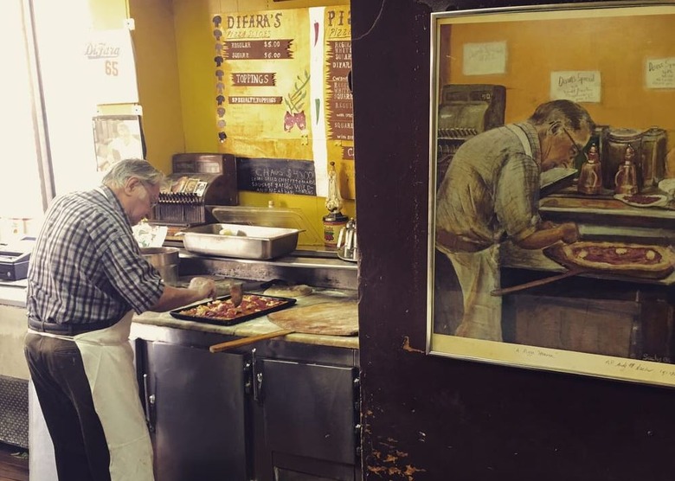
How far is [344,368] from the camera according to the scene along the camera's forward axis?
8.87ft

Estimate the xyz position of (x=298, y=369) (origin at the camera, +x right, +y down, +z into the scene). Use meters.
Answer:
(-0.16, 0.55, 2.78)

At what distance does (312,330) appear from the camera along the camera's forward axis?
2.78 metres

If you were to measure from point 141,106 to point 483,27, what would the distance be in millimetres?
2669

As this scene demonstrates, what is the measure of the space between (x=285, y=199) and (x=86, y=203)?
1.38 metres

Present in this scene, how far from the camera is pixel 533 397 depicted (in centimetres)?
174

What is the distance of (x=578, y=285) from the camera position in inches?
63.5

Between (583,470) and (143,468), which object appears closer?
(583,470)

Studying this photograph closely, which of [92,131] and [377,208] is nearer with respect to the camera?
[377,208]

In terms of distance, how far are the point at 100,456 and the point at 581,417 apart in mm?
2014

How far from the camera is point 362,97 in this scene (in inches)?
70.7

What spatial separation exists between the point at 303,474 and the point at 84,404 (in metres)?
0.98

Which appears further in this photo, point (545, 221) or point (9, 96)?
point (9, 96)

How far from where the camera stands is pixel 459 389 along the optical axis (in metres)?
1.82

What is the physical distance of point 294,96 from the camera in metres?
3.74

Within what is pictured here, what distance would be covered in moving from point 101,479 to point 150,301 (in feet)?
2.70

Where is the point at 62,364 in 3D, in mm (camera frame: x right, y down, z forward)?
(-1141, 516, 2729)

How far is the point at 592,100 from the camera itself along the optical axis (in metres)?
1.54

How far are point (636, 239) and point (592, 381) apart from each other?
38 centimetres

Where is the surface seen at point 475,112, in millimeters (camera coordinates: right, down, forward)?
(347, -321, 1652)

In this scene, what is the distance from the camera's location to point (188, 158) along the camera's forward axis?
397 cm

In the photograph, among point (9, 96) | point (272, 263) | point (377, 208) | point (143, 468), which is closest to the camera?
point (377, 208)

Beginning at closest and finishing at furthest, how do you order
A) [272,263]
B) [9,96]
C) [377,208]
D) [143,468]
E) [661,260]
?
[661,260] → [377,208] → [143,468] → [272,263] → [9,96]
